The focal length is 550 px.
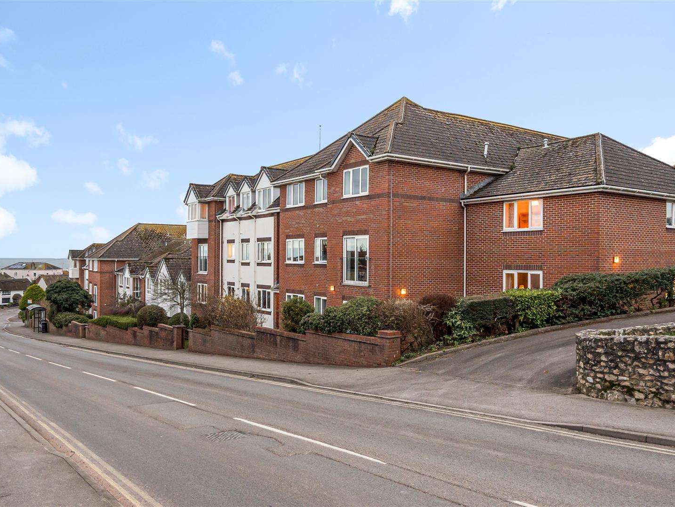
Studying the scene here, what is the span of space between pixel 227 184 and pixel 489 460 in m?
35.5

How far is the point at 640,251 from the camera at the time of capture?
22.6m

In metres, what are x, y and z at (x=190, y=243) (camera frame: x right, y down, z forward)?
(-16.06, -1.05, 59.37)

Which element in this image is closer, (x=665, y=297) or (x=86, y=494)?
(x=86, y=494)

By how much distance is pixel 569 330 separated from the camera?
61.2ft

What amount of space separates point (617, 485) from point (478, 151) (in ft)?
69.2

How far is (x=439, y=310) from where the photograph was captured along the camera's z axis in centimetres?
1859

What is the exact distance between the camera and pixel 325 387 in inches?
631

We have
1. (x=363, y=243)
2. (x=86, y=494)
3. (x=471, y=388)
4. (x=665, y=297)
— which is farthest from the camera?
(x=363, y=243)

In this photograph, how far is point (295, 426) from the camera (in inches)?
440

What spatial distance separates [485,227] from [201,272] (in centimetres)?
2582

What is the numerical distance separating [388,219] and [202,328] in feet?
54.6

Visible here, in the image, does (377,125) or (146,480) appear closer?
(146,480)

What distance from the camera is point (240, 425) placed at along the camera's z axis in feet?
37.5

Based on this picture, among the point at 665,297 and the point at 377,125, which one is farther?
the point at 377,125

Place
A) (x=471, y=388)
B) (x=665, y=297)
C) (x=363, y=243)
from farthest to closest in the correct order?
(x=363, y=243), (x=665, y=297), (x=471, y=388)

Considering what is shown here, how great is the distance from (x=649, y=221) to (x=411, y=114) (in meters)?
11.4

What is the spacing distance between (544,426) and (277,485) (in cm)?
573

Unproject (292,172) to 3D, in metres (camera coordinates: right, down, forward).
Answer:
(-2.50, -4.52, 30.54)

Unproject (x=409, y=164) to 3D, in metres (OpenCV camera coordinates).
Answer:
(3.14, -3.86, 23.82)

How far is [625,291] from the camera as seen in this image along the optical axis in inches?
767

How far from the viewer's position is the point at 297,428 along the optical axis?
10957 mm

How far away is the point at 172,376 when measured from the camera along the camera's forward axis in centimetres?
2115
